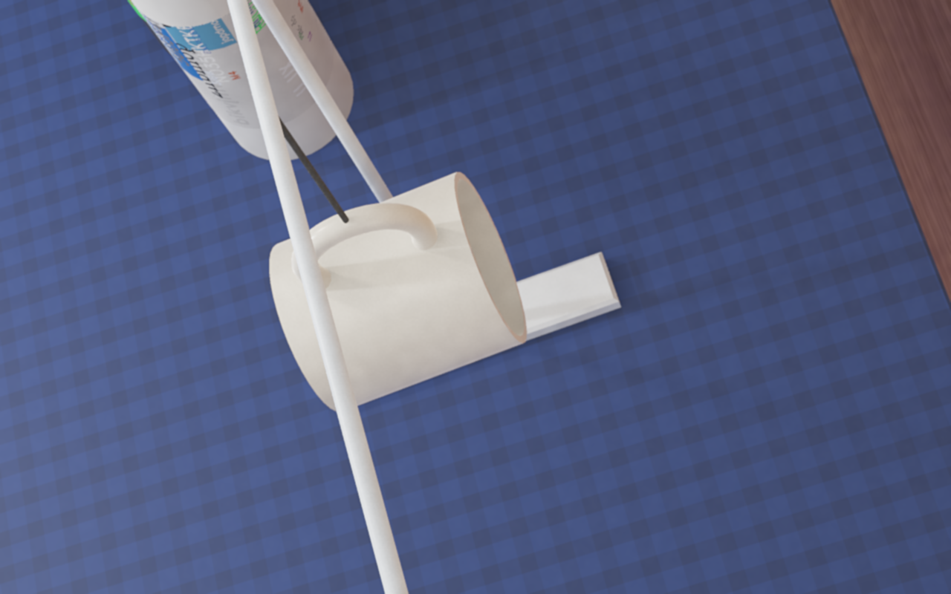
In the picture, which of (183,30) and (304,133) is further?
(304,133)

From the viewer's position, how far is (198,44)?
2.910ft

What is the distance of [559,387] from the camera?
920mm

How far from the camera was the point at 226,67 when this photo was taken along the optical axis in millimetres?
909

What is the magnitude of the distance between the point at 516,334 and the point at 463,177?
0.217 feet

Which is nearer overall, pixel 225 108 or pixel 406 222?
pixel 406 222

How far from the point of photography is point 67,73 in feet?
3.485

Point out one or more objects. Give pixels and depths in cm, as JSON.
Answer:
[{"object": "mug", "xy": [403, 290], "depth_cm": 67.5}]

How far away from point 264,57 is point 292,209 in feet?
1.259

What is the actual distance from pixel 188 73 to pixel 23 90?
178 mm

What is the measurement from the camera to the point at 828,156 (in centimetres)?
93.6

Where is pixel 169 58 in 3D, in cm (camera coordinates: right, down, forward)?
(-18.1, -14.1, 105.0)

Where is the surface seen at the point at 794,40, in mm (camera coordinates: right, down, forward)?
(173, -139, 965)

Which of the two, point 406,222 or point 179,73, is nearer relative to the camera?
point 406,222

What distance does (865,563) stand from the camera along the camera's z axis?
2.798ft

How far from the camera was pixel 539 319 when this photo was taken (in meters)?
0.924

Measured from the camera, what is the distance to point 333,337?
52.5cm

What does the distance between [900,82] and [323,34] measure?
0.601 meters
